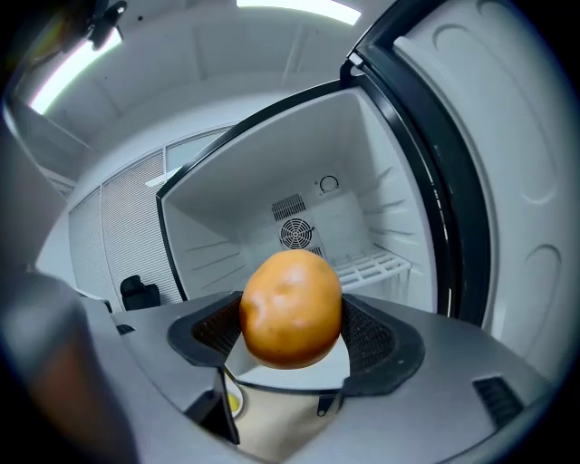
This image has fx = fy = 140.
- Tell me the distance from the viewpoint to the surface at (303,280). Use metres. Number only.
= 0.072
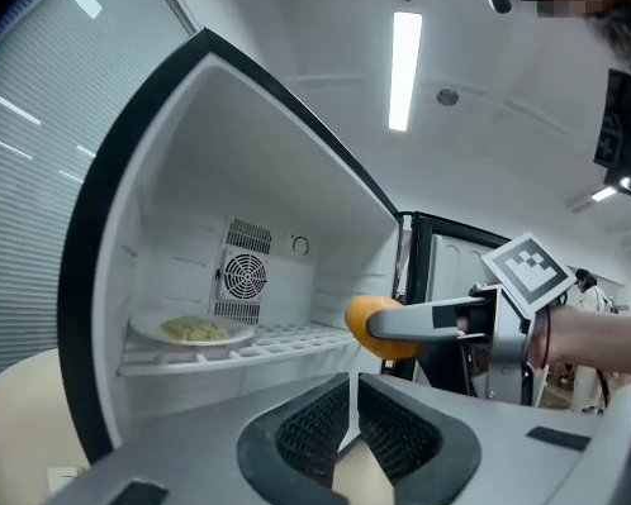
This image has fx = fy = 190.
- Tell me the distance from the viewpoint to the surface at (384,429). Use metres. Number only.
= 0.064
